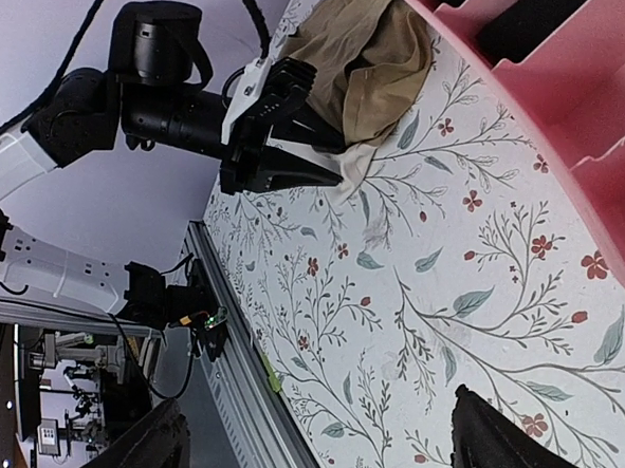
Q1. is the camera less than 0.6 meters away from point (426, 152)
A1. yes

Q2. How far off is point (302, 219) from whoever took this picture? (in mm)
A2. approximately 381 millimeters

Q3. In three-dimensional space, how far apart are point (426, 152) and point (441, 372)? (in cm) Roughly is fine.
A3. approximately 16 centimeters

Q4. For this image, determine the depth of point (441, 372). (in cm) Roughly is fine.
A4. approximately 22 centimeters

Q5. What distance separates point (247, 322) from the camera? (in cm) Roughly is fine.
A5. approximately 45 centimeters

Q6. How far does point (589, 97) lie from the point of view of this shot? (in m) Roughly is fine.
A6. approximately 0.15 meters

